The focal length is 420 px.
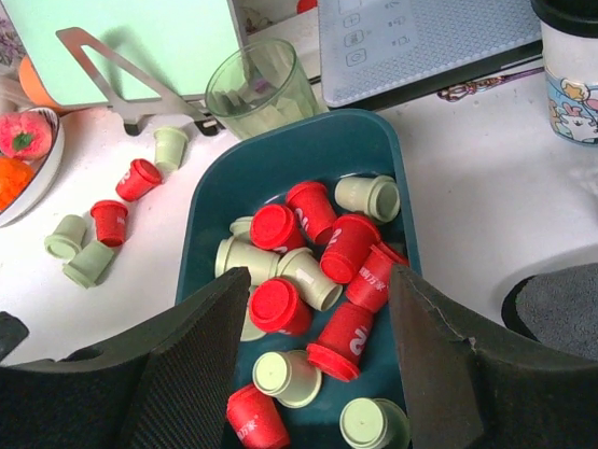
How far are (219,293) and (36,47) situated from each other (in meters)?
0.560

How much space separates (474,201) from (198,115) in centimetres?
30.2

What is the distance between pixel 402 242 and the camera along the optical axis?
0.301 meters

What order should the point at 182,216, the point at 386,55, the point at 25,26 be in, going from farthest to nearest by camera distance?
the point at 25,26, the point at 182,216, the point at 386,55

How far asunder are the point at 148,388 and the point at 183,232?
35.9 centimetres

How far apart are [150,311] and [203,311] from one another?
309mm

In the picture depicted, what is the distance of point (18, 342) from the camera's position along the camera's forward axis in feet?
0.698

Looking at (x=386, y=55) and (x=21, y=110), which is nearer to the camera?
(x=386, y=55)

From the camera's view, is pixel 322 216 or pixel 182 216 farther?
pixel 182 216

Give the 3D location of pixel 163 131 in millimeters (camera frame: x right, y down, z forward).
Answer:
(-146, -100, 462)

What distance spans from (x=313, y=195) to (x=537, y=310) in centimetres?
17.2

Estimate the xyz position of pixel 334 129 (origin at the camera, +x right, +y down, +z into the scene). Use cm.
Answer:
(2.7, -7.2, 31.9)

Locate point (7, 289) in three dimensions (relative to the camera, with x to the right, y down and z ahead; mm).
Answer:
(-341, 76, 506)

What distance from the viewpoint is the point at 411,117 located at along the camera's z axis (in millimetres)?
360

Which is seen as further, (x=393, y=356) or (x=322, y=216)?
(x=322, y=216)

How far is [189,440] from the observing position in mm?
88

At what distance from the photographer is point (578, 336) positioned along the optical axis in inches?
7.65

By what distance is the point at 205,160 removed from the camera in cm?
45.7

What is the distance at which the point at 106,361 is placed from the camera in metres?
0.071

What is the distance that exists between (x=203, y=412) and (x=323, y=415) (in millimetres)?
194

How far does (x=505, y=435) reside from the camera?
5.7 centimetres

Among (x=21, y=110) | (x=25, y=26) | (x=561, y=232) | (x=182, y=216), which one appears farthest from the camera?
(x=21, y=110)

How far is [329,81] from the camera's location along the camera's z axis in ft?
1.155
